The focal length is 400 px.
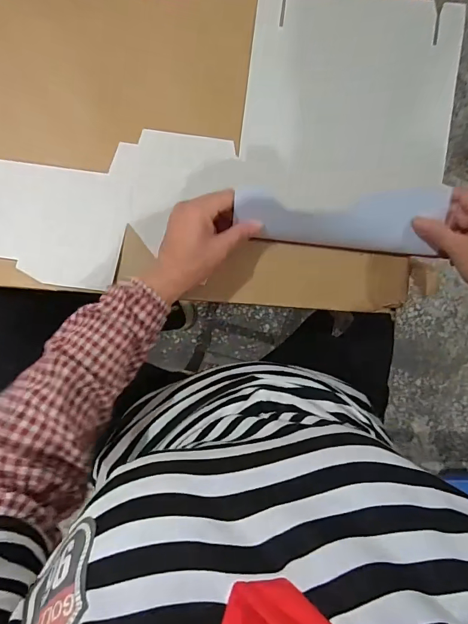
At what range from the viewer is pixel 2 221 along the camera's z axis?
0.451m

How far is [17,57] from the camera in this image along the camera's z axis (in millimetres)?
460

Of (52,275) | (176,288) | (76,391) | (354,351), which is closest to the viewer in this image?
(76,391)

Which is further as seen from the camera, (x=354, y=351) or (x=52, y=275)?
(x=354, y=351)

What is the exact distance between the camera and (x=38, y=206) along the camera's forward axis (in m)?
0.454

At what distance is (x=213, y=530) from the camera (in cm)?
19.6

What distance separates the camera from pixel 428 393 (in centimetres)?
121.2

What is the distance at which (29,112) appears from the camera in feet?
1.544

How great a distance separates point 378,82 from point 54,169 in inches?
14.91

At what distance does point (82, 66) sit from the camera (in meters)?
0.474

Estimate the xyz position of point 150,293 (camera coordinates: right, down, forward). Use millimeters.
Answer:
(-78, -18, 373)

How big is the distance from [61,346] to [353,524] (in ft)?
0.912

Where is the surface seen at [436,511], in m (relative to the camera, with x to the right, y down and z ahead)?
(0.105, 0.104, 0.207)

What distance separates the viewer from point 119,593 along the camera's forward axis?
0.586 feet

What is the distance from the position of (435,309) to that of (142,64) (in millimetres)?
1071

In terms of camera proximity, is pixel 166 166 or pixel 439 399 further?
pixel 439 399

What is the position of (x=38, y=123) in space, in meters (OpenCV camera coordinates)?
(-0.232, -0.225, 0.475)

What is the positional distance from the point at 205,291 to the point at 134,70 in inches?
11.10

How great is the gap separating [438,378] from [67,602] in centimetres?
124.6

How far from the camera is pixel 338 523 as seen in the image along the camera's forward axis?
19.6cm

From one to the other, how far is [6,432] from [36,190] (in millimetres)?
274

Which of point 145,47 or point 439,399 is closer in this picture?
point 145,47

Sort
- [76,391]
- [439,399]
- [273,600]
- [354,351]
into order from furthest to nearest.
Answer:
[439,399] > [354,351] > [76,391] > [273,600]
